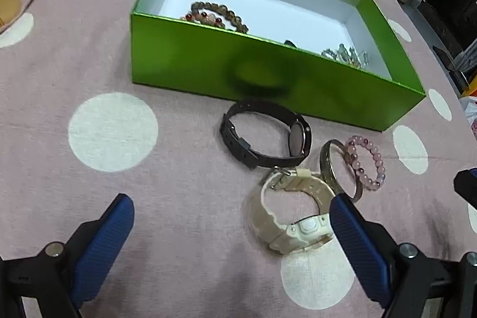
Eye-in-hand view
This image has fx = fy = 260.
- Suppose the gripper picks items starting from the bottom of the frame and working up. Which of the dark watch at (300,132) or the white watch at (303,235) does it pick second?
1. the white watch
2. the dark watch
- 2
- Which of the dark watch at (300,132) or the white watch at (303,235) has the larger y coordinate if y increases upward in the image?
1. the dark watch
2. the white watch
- 1
